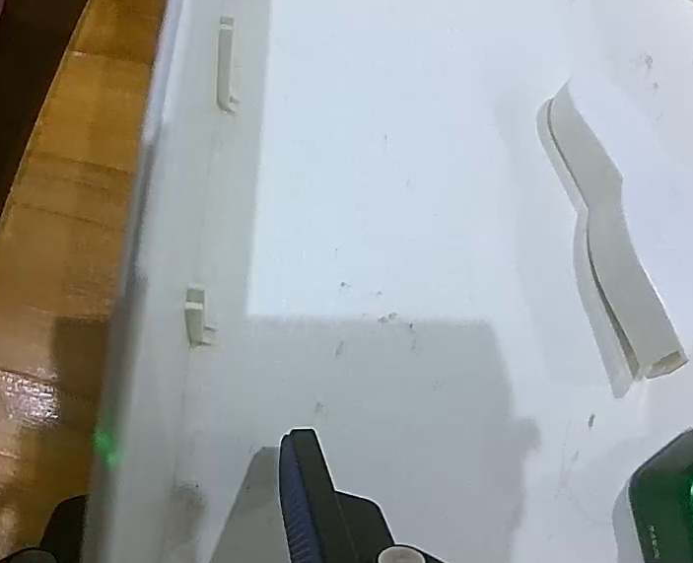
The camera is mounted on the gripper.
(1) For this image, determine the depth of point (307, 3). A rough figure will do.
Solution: 0.17 m.
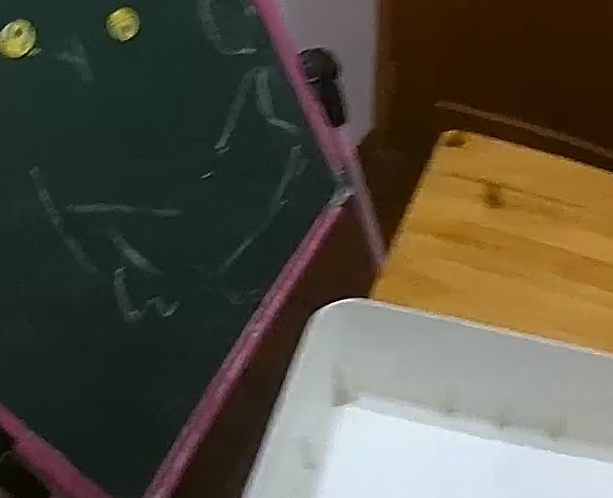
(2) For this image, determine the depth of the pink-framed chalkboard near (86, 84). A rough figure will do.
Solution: 0.44 m.
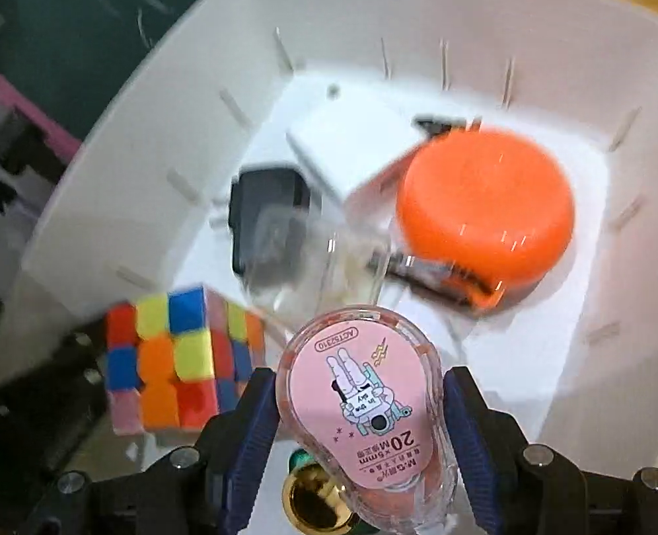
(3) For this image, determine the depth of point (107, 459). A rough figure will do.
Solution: 0.19 m.
